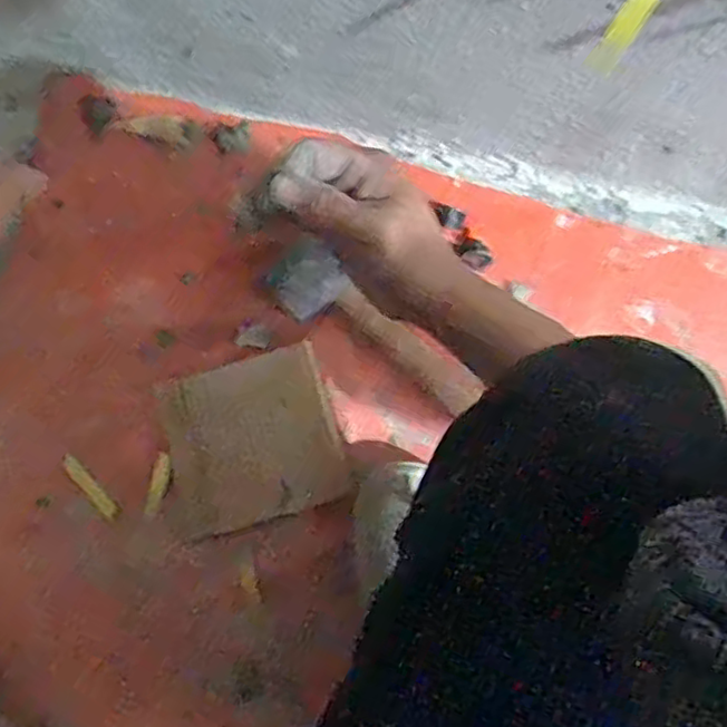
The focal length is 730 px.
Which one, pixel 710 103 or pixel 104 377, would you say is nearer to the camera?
pixel 710 103

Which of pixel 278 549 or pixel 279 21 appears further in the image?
pixel 278 549

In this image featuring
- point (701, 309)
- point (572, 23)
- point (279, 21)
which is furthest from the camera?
point (701, 309)

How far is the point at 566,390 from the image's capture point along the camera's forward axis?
1.145 feet

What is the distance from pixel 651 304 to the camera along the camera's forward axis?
0.720 metres

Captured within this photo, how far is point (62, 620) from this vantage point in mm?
624

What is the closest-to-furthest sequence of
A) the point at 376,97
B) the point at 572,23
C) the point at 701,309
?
the point at 572,23, the point at 376,97, the point at 701,309

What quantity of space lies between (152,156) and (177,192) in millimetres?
43

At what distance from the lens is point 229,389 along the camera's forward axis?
0.678m

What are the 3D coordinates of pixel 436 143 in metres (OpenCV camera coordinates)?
(0.068, -0.208, 0.679)

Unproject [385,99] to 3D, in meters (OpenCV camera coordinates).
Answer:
(0.019, -0.229, 0.620)

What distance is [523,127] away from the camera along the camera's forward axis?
0.626 m

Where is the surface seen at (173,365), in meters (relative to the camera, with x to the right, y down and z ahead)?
(-0.179, 0.001, 0.675)

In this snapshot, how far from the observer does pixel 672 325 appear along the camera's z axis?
2.361 ft

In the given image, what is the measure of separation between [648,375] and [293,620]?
427mm

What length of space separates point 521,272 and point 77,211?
45.0cm

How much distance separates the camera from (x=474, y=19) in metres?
0.481

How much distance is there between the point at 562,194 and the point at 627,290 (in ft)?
0.369

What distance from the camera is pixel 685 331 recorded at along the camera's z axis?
0.714 meters

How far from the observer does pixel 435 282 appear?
0.398 metres

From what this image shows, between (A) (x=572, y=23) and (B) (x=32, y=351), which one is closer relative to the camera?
(A) (x=572, y=23)

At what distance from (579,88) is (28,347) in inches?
20.45

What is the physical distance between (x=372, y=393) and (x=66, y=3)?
0.425 metres
